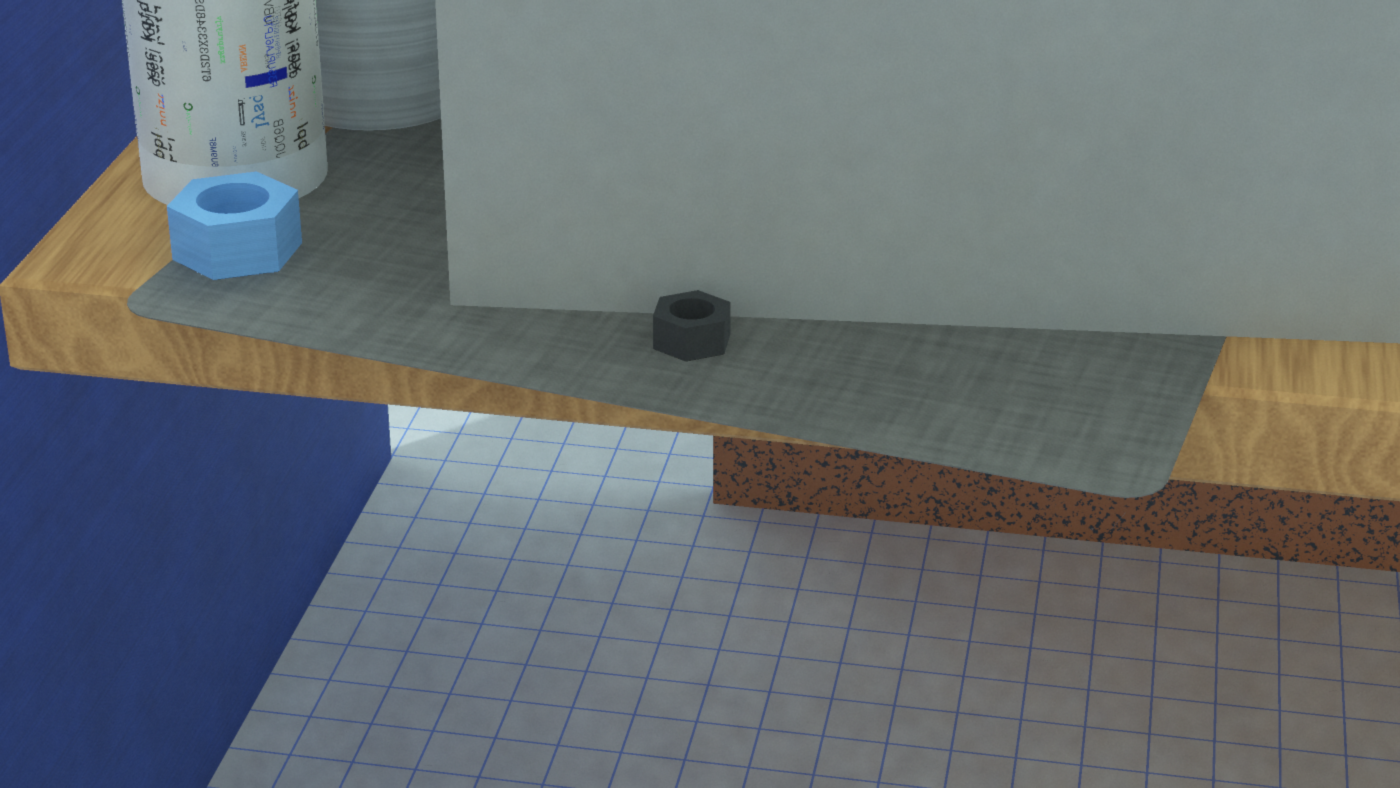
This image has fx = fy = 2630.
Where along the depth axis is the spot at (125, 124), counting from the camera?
The spot at (125, 124) sits about 157.6 centimeters away.
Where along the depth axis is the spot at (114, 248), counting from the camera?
The spot at (114, 248) sits about 75.5 centimeters away.
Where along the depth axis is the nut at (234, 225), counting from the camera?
The nut at (234, 225) sits about 73.1 centimeters away.
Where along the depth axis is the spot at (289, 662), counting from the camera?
The spot at (289, 662) sits about 196.4 centimeters away.
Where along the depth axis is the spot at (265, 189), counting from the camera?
The spot at (265, 189) sits about 74.9 centimeters away.
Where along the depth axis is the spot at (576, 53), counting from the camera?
The spot at (576, 53) sits about 68.5 centimeters away.
